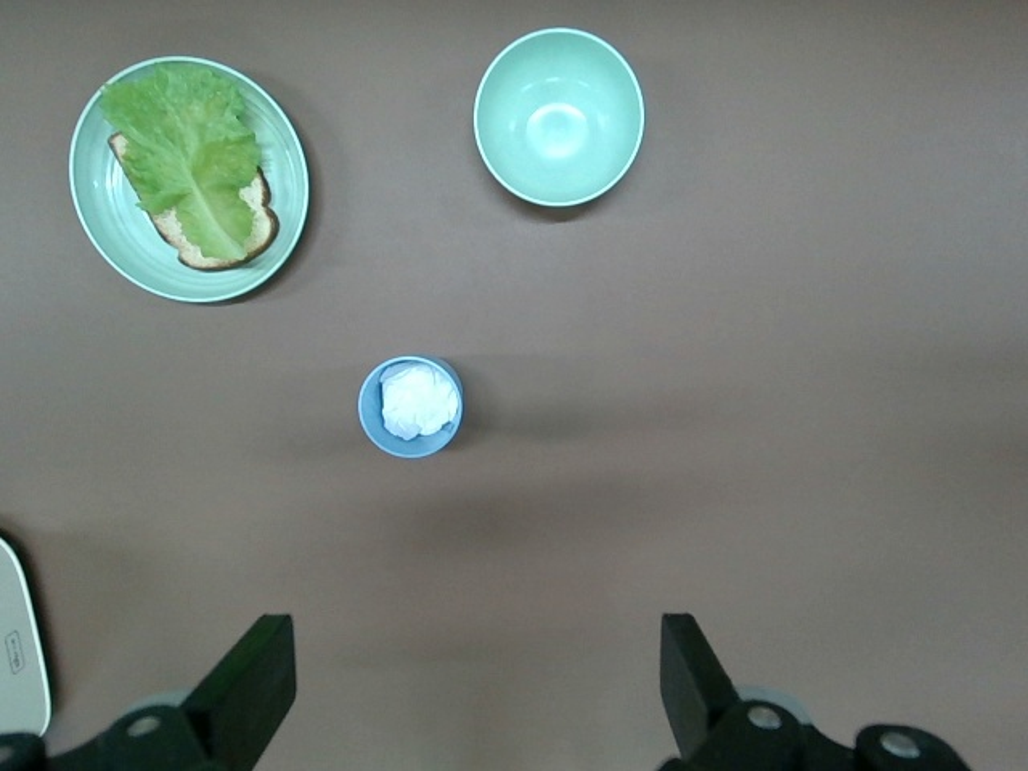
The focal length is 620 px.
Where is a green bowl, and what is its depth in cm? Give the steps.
Pixel: (558, 103)
Endpoints: (474, 117), (643, 117)
Size in pixels = 643 - 474 = 169 px
Physical size ~ 13.6 cm
Distance = focal length * physical size / size in pixels = 620 * 13.6 / 169 = 49.9 cm
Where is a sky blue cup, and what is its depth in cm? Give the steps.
Pixel: (370, 402)
Endpoints: (410, 355), (410, 458)
Size in pixels = 458 - 355 = 103 px
Physical size ~ 8.6 cm
Distance = focal length * physical size / size in pixels = 620 * 8.6 / 103 = 51.8 cm
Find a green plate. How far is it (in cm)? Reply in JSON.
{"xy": [119, 228], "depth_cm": 54.0}
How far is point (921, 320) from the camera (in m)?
0.574
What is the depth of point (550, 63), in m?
0.510
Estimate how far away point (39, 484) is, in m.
0.590
